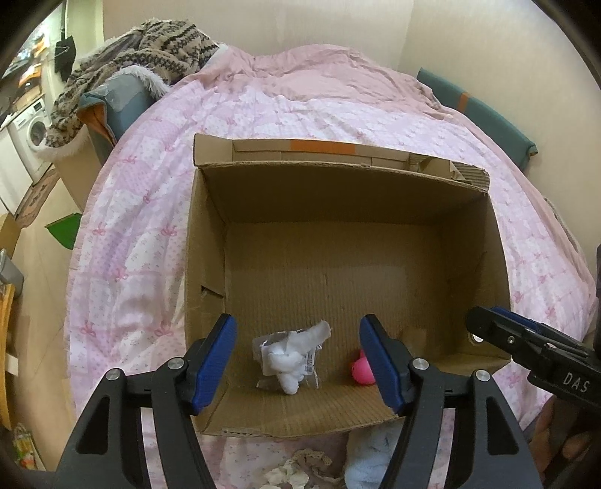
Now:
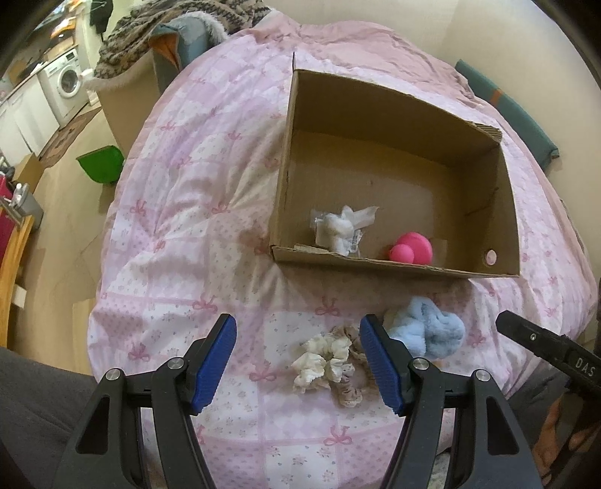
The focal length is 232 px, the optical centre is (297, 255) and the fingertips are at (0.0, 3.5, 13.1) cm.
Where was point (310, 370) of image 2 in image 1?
out of view
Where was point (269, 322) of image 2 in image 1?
[229, 453]
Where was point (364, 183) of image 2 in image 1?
[317, 281]
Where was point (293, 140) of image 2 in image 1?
[226, 240]
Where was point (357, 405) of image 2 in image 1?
out of view
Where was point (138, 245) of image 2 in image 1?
[97, 367]
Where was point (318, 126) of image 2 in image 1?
[253, 216]
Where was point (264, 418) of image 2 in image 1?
out of view
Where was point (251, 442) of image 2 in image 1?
out of view
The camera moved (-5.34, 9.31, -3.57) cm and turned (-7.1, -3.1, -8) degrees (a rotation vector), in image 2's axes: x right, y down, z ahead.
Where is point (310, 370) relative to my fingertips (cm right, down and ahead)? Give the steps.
In image 1: out of view, so can't triangulate
Depth by eye ≈ 16.4 cm
Right of the camera ≈ 1.0 cm
Down from the camera ≈ 8.9 cm
From the fingertips = (right, down, depth) - fingertips = (1.0, 8.9, 16.4) - (0.0, 3.5, 13.1) = (1.0, 5.4, 3.3) cm
Between the fingers? no
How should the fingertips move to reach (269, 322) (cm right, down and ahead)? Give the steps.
In image 1: (229, 453)
Lens distortion: too large to triangulate
Depth by eye ≈ 21.3 cm
Right of the camera ≈ -2.7 cm
Down from the camera ≈ 6.3 cm
From the fingertips = (right, down, depth) - fingertips = (-2.7, 6.3, 21.3) - (0.0, 3.5, 13.1) = (-2.7, 2.8, 8.2) cm
Between the fingers? no
